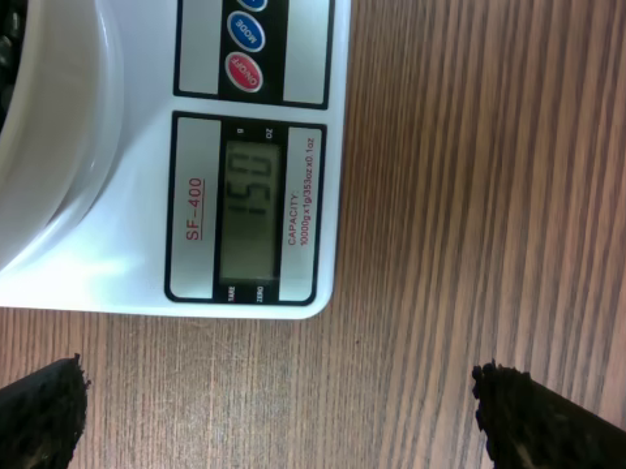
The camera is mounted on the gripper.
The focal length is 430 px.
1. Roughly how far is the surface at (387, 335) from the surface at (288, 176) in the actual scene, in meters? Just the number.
0.080
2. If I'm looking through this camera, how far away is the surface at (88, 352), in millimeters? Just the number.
171
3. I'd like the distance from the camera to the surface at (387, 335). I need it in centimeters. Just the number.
18.1
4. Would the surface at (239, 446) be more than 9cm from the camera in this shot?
Yes.
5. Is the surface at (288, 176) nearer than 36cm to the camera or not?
Yes.
